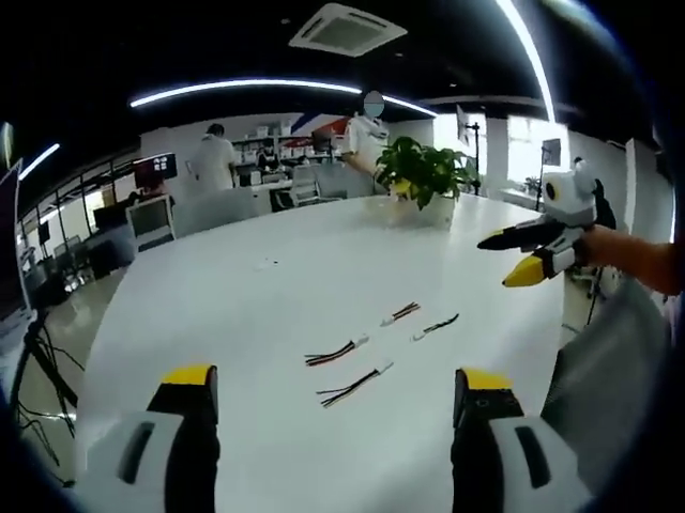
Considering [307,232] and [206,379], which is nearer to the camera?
[206,379]

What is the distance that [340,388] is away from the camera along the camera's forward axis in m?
0.228

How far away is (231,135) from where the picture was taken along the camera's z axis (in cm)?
451.6

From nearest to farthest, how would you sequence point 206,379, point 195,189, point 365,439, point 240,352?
point 206,379 < point 365,439 < point 240,352 < point 195,189

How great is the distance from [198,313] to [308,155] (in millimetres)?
5792

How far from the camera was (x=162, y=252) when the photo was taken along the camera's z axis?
0.704 m

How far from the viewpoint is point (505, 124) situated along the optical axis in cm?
343.3

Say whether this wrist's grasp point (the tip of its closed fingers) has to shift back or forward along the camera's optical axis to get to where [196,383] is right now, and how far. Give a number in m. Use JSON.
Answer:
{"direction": "back", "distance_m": 0.053}

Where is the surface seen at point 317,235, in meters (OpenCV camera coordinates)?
(-0.077, -0.096, 0.727)

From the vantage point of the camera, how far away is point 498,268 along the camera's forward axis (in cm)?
45.5

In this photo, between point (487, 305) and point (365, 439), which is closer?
point (365, 439)

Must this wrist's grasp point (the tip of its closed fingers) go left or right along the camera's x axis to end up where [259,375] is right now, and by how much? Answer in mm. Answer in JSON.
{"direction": "left", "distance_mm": 99}

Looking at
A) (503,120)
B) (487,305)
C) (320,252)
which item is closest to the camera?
(487,305)

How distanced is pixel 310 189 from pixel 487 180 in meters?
4.341

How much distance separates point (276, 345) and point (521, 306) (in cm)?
43.2

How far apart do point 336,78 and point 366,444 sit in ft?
17.713

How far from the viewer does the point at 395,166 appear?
744mm

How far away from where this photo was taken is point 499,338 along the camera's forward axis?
0.263 metres

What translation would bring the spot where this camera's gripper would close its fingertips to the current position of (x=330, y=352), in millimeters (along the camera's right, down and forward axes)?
(-12, 63, 157)

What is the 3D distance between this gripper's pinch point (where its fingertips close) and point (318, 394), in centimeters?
13.6

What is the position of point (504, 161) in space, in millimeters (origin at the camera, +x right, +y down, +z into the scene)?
(3818, -2418, 3826)

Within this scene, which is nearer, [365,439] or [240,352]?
[365,439]

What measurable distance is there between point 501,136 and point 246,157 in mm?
6355

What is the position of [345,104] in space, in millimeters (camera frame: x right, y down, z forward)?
(111, -4446, 5071)

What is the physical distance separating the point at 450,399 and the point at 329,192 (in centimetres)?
261.5

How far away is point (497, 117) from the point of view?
3.530 m

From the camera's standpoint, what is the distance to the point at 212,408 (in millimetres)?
67
